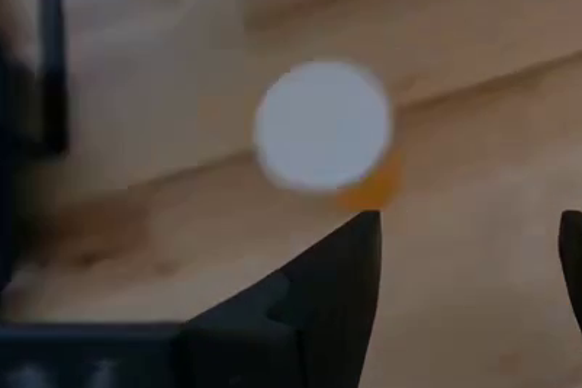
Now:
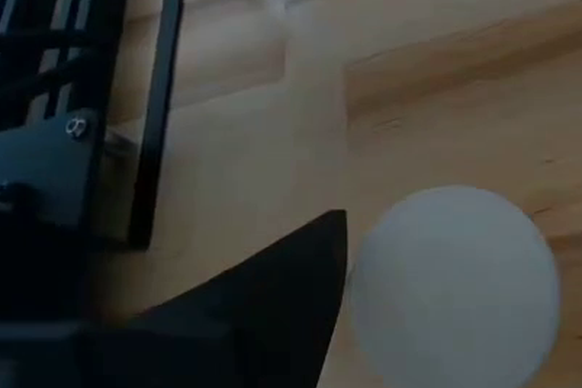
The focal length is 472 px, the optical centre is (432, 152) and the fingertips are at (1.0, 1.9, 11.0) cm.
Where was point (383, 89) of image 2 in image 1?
[272, 10]
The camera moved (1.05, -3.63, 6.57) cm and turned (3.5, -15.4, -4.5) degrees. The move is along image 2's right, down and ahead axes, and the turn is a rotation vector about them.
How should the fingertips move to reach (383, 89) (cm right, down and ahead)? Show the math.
Match in image 1: (272, 10)
Lens distortion: small
Corrected for the turn = (272, 10) rotated by (-3.5, 15.4, 4.5) degrees = (416, 41)
Disparity in y = 41 - 89 = -48 px
Pixels from centre = 41 - 152 = -111 px
Depth = (focal length * move down - pixels from centre * move ahead) / disparity = (472 * (-3.63) - (-111) * 6.57) / (-48) = (-1713.36 - (-729.27)) / (-48) = -984.09 / (-48) = 20.5 cm
Right of the camera = (x - centre x) * depth / focal length = (383 - 432) * 20.5 / 472 = -2.1 cm
Down from the camera = (y - centre y) * depth / focal length = (89 - 152) * 20.5 / 472 = -2.7 cm
From the fingertips = (right, down, depth) - fingertips = (-2.1, -2.7, 20.5) - (1.0, 1.9, 11.0) = (-3.1, -4.6, 9.5) cm
Between the fingers? no
